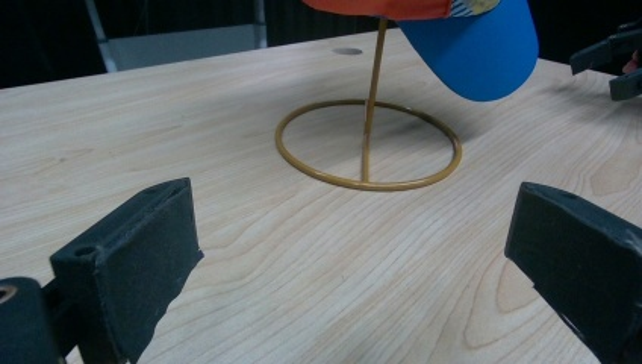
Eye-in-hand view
From the camera's viewpoint, is the spot at pixel [279, 21] closer in than the spot at pixel [374, 41]?
no
From the camera's viewpoint, is the spot at pixel [509, 106] closer in than the spot at pixel [165, 229]?
no
From the camera's viewpoint, is the spot at pixel [135, 267] closer in than the spot at pixel [243, 260]?
yes
what depth is the spot at pixel [500, 156] at
27.2 centimetres
what is distance between the spot at pixel [509, 106] and the spot at pixel [374, 41]
30.9 centimetres
Distance of the spot at pixel [135, 267] relative to the spot at pixel [279, 21]?
248.2 centimetres
